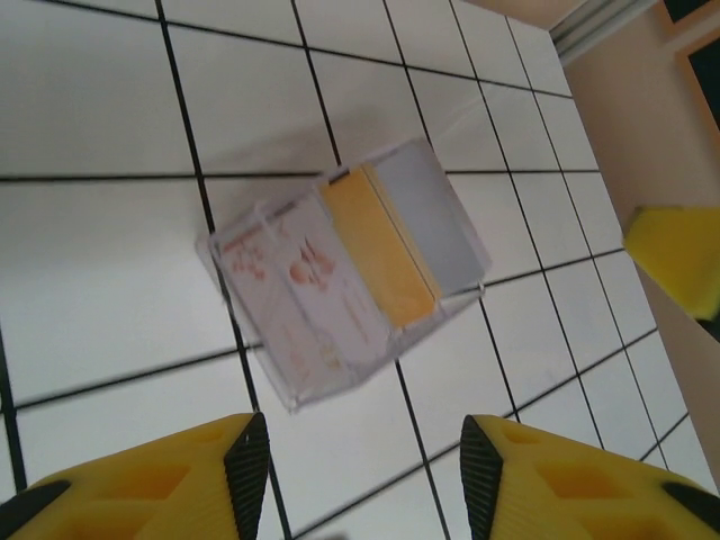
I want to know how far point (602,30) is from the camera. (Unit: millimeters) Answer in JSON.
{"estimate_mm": 567}
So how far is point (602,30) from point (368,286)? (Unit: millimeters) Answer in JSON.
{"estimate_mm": 558}
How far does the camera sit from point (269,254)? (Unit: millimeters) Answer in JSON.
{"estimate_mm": 228}
